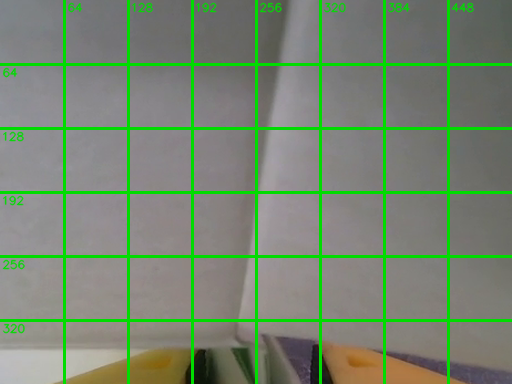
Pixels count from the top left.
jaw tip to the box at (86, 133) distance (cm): 6
